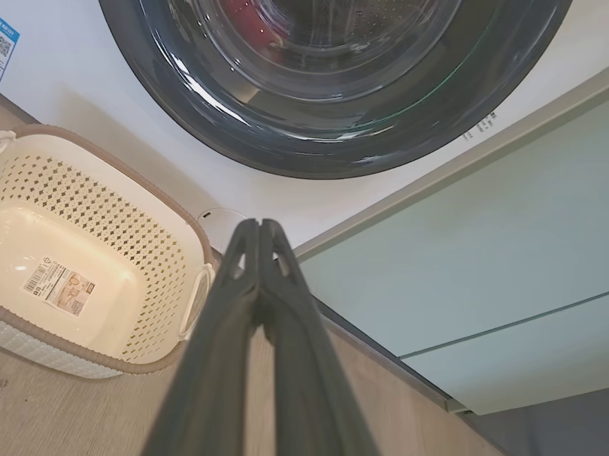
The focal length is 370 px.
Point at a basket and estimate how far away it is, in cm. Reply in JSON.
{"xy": [66, 254], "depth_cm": 52.6}
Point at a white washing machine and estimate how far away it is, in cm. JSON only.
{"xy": [287, 62], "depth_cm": 47.2}
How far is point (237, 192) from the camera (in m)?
0.602
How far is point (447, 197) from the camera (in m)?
0.547
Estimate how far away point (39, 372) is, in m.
0.436
